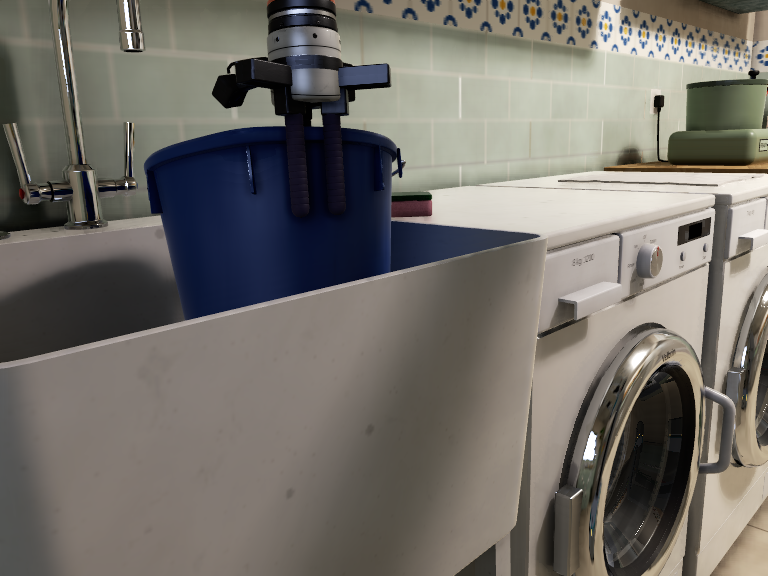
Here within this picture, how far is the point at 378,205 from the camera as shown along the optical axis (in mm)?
680

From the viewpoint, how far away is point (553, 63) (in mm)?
1737

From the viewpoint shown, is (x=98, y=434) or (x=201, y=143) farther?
(x=201, y=143)

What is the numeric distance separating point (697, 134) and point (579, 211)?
3.749 feet

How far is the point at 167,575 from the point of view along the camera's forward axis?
0.415 meters

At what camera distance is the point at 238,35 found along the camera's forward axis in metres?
1.058

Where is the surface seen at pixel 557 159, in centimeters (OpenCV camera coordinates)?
(48.4, -35.8, 181.9)

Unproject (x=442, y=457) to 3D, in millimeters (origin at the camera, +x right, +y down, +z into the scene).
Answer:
(55, 159, 613)

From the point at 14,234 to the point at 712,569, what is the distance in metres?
1.495

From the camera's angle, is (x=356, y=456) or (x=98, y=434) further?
(x=356, y=456)

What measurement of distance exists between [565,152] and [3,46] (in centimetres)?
142.7

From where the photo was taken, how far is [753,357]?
1.282 m

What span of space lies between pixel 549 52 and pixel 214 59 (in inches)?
39.94

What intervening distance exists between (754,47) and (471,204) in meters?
2.455

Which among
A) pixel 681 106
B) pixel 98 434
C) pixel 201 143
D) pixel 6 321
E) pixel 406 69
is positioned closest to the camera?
pixel 98 434

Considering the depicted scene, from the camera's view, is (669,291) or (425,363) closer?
(425,363)

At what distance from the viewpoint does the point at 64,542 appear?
36.1cm

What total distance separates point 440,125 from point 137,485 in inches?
46.91

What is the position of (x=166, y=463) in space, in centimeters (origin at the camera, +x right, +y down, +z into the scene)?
(-13.3, 10.7, 39.8)

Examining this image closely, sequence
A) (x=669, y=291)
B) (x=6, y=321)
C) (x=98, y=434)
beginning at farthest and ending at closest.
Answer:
(x=669, y=291)
(x=6, y=321)
(x=98, y=434)

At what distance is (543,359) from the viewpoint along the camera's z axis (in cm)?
80.4

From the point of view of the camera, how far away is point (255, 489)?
454mm

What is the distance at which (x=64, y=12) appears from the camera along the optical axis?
807 mm
